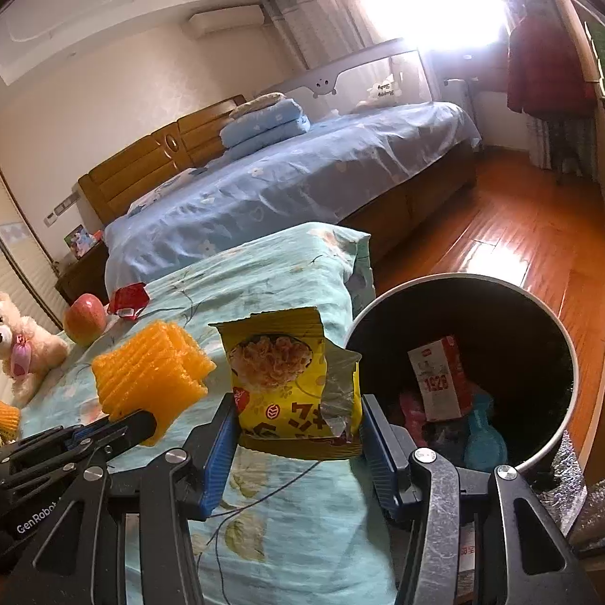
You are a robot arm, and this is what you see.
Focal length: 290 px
Operator: Which direction, left or right, would a camera pan that heads toward the red-and-white carton at [440, 379]?
A. right
B. left
Robot: A
Operator: In the picture, is moving to the red-and-white carton at [440, 379] from the centre a move towards or away from the left edge?
A. towards
B. away from
Robot: B
